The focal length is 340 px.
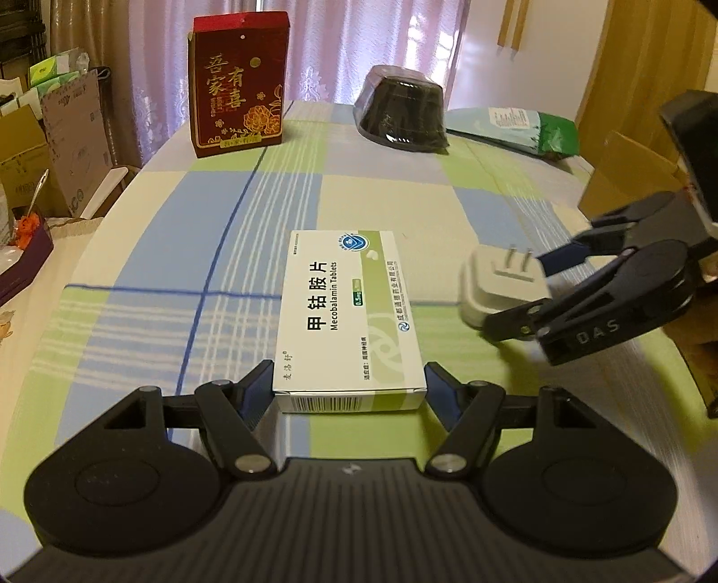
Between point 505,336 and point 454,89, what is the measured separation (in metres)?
1.354

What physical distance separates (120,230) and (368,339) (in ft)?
0.777

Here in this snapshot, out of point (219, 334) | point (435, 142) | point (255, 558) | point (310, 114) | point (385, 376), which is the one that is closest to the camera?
point (255, 558)

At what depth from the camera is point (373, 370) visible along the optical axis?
14.3 centimetres

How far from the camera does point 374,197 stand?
31.3 cm

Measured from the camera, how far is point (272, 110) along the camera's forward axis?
33.7 centimetres

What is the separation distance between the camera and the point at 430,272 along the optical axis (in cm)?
24.6

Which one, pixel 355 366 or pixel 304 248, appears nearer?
pixel 355 366

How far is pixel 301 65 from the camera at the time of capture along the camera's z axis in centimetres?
113.3

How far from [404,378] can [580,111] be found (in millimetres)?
765

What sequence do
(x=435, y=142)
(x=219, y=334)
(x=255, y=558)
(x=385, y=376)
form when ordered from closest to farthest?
(x=255, y=558) → (x=385, y=376) → (x=219, y=334) → (x=435, y=142)

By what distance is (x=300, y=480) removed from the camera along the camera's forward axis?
0.055m

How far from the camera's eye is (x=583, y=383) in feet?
0.613

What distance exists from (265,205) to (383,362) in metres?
0.194

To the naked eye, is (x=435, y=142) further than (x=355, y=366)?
Yes

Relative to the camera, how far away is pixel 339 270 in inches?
7.34

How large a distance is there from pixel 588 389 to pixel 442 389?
149 millimetres

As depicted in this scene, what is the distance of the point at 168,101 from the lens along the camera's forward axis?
111.0 cm

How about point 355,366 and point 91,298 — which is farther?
point 91,298

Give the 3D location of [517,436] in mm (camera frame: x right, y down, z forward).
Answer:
(91, 83, 155)

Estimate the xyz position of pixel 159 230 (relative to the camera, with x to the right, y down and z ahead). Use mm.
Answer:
(-160, -47, 243)

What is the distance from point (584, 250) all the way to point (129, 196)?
40.8 centimetres

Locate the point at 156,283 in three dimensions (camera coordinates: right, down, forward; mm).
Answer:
(-136, -2, 205)
